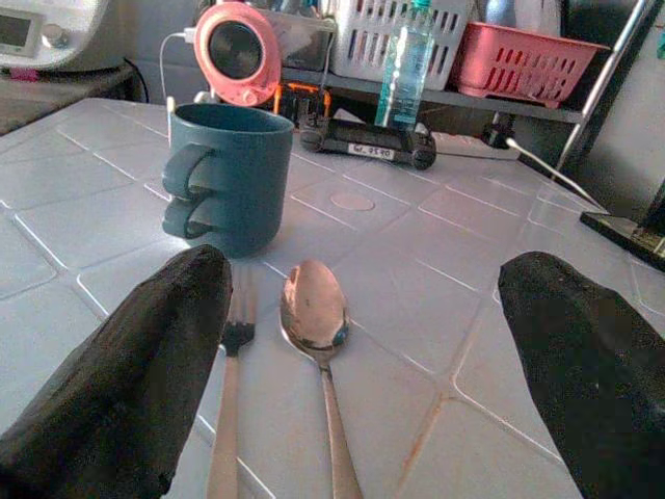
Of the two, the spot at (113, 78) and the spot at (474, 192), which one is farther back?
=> the spot at (113, 78)
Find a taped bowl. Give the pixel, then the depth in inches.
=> not found
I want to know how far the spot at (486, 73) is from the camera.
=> 29.0 inches
